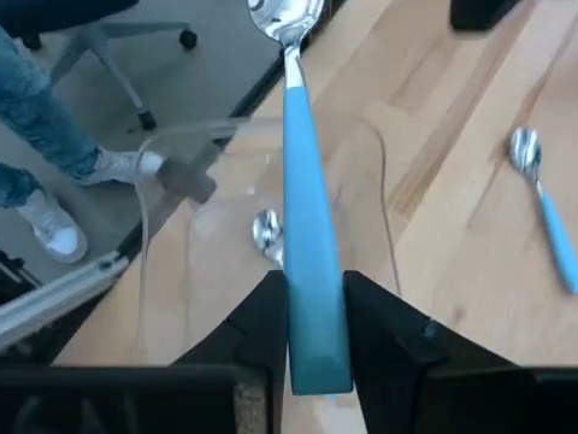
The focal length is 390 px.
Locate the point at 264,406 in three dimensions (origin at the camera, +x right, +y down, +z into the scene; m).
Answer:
(-0.003, 0.026, 0.053)

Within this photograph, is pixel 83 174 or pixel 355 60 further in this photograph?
pixel 83 174

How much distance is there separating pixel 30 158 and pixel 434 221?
1.466m

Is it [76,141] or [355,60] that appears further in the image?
[76,141]

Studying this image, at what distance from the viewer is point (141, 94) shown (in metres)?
1.411

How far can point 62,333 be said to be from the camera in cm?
32.2

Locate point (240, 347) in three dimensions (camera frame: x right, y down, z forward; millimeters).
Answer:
(-8, 21, 63)

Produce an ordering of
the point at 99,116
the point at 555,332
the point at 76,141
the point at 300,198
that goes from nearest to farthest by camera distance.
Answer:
the point at 300,198 < the point at 555,332 < the point at 76,141 < the point at 99,116

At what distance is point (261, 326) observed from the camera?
71 mm

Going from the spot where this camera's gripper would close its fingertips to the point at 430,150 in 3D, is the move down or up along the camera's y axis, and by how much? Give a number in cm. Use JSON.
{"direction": "up", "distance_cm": 8.4}

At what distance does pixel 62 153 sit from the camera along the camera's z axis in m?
1.089

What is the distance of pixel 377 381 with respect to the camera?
76 mm

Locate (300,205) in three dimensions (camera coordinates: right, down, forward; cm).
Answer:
(0.3, -0.3, 11.1)

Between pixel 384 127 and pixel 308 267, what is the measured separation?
1.069 feet

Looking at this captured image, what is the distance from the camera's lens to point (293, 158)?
0.416ft

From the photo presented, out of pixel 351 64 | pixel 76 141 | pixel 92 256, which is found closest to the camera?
pixel 351 64

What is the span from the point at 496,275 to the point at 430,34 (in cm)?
27.3

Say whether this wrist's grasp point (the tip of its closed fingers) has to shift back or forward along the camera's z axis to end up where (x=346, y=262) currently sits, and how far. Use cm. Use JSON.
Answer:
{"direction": "forward", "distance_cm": 23.4}

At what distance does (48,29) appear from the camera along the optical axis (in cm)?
98.1

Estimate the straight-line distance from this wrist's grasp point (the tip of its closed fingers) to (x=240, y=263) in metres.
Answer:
0.240

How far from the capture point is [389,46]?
1.417ft

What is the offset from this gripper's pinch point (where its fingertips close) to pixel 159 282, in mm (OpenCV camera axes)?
(-121, 38, 229)

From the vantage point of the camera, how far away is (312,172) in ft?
0.395

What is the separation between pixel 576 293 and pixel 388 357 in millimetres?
342

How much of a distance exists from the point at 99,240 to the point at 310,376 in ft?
4.276

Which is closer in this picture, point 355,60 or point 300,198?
point 300,198

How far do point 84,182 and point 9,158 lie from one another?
1.169 ft
